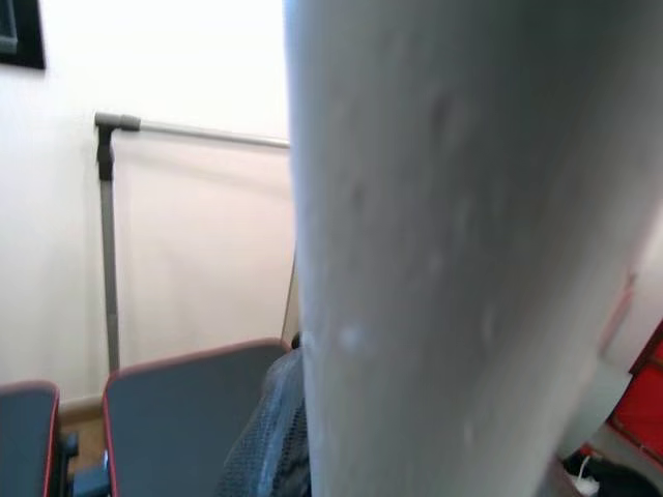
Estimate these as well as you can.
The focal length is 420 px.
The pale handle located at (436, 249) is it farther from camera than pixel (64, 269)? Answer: no
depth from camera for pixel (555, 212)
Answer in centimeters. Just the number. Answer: 6.3
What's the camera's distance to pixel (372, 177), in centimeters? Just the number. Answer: 6.5
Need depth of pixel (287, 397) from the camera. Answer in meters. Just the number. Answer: 0.080
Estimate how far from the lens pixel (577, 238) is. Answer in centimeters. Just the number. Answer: 6.8
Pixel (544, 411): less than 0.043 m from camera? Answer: no
